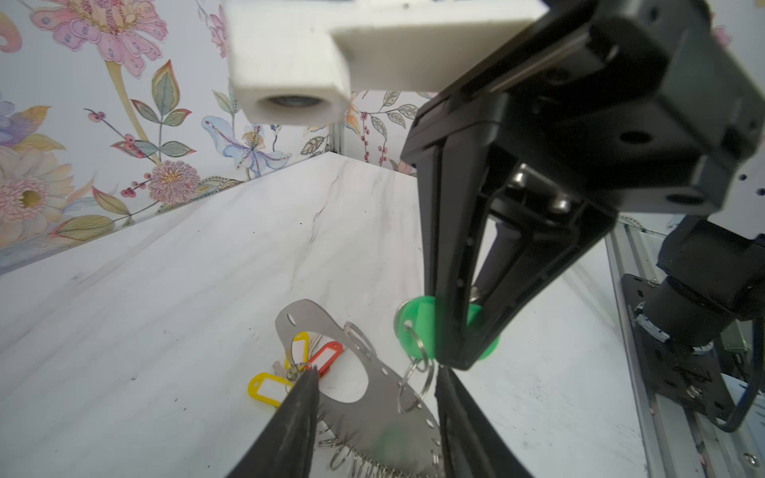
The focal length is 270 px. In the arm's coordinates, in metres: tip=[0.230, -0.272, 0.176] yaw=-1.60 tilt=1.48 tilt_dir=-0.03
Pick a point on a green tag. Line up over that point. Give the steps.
Green tag: pixel (415, 327)
Where the gripper would land: below the image
Error right in the image ≈ 0.014 m
Error up in the image ≈ 0.015 m
Image right, in the arm's axes = (cos(yaw), sin(yaw)) = (cos(-1.60), sin(-1.60)) = (-0.029, -1.000)
Image up, in the arm's axes = (-sin(yaw), cos(yaw)) = (1.000, -0.029)
Move = error right * image right + error up * image up = 0.014 * (-0.029, -1.000) + 0.015 * (1.000, -0.029) = (0.015, -0.014) m
Target = tip + move = (0.230, -0.272) + (0.015, -0.014) = (0.245, -0.286) m
Length of the move = sqrt(0.015^2 + (-0.014)^2) = 0.021 m
Lined up to begin with (within 0.02 m)? 0.021 >= 0.02, so no
